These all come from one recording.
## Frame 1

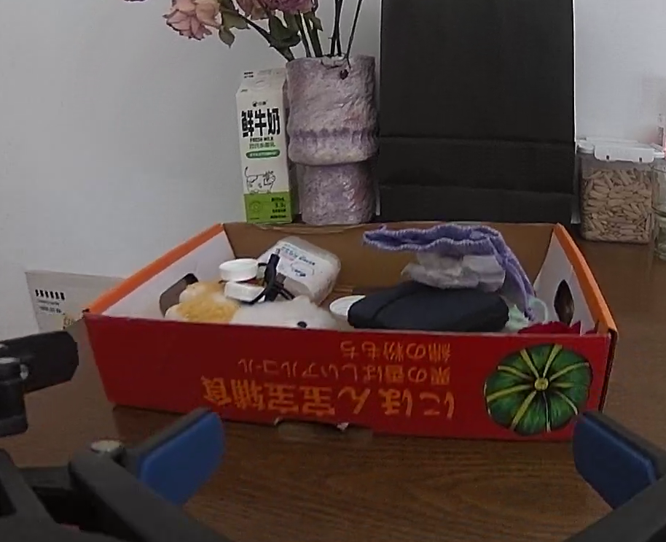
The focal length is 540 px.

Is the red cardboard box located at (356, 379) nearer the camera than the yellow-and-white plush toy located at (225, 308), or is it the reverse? The red cardboard box.
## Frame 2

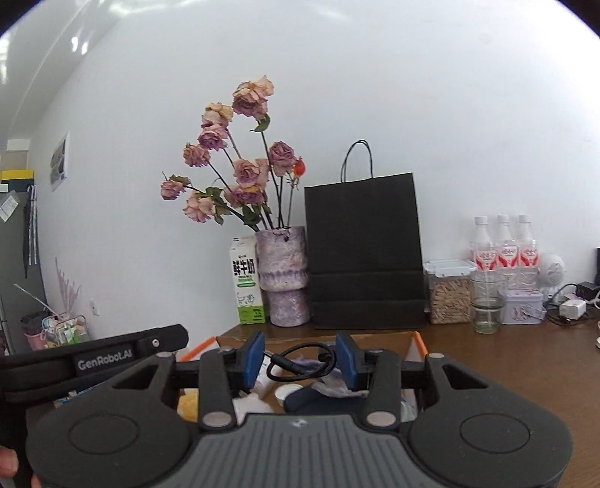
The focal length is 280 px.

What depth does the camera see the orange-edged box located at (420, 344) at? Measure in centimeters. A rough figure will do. 33cm.
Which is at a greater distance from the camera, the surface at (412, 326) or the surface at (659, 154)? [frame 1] The surface at (659, 154).
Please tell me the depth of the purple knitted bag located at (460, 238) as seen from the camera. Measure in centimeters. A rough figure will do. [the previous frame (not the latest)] 32cm.
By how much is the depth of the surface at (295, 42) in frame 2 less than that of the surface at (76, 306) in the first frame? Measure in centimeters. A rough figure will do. 58cm.
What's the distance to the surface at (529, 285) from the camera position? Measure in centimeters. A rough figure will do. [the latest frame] 50cm.
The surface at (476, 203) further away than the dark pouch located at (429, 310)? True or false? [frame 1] True.
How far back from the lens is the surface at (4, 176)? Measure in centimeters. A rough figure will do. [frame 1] 120cm.
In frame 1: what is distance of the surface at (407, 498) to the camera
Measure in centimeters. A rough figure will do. 26cm.
